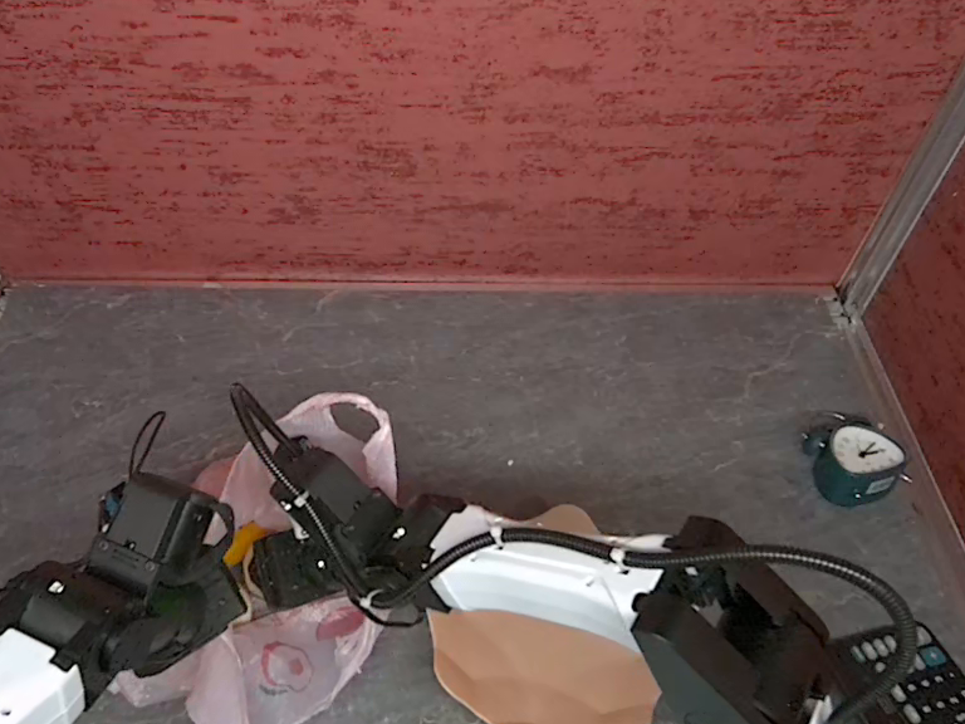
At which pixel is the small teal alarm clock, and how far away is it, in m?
(857, 461), 1.017 m
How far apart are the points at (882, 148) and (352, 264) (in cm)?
67.7
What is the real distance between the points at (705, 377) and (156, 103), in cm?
74.7
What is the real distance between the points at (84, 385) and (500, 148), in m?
0.587
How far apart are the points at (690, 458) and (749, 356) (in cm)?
19.1
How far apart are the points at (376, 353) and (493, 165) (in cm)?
27.7
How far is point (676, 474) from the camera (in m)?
1.061
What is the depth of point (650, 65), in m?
1.004
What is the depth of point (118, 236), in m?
1.214
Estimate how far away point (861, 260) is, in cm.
123.0
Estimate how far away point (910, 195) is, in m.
1.133
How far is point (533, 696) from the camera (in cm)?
87.6
